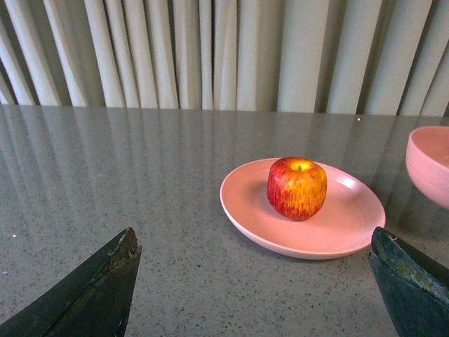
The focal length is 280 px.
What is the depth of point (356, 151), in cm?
53.4
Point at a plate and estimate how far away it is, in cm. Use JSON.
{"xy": [337, 234], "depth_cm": 31.8}
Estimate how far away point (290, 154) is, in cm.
51.6
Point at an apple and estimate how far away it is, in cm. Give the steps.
Location: (297, 188)
Edges: (291, 219), (301, 158)
Span in the image = √((301 - 291)² + (219 - 158)²) = 62 px
Physical span ≈ 7.4 cm
Distance from the camera = focal length × physical span / span in the image = 280 × 7.4 / 62 = 33.4 cm
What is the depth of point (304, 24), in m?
0.621
